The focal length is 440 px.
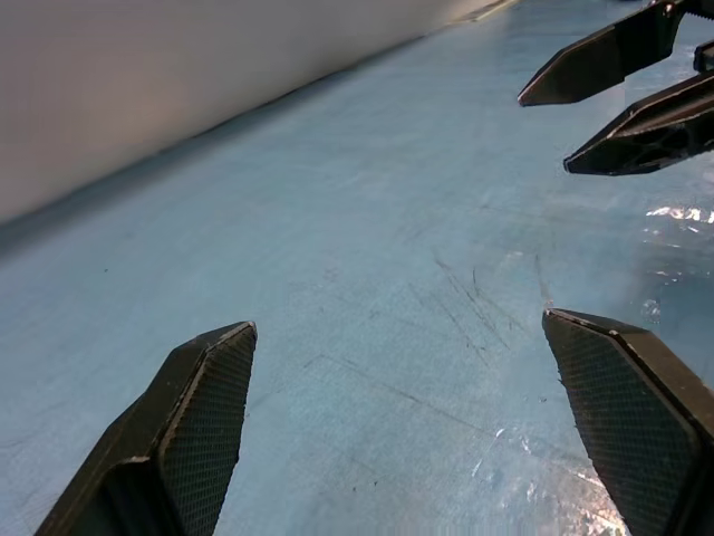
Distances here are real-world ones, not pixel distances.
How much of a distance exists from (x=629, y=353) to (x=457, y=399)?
100 millimetres

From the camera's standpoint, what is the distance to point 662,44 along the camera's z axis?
0.196m

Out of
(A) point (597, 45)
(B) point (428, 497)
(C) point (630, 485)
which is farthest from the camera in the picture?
(A) point (597, 45)

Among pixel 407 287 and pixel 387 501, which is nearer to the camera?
pixel 387 501

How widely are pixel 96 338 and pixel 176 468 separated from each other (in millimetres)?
223

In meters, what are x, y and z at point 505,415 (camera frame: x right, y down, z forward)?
(0.054, 0.051, 0.160)

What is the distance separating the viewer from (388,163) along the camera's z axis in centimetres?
36.7

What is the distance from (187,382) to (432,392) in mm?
119

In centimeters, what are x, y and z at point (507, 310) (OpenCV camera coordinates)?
(6.9, 1.6, 20.1)

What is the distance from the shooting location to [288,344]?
21.3cm

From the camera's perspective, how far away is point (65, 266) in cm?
34.0

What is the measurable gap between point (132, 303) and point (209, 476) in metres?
0.232

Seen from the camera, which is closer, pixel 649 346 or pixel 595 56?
pixel 649 346

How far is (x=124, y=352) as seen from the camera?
237 millimetres

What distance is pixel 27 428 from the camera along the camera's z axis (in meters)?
0.202

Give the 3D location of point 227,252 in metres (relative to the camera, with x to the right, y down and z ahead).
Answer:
(-0.091, -0.016, 0.302)

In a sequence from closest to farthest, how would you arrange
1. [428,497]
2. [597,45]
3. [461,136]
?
[428,497] → [597,45] → [461,136]

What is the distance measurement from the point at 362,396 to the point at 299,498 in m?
0.045

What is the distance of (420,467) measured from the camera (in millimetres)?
150

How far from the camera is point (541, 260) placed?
22.4 centimetres

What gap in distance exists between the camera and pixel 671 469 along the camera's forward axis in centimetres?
6.4

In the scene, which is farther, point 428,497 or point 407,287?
point 407,287
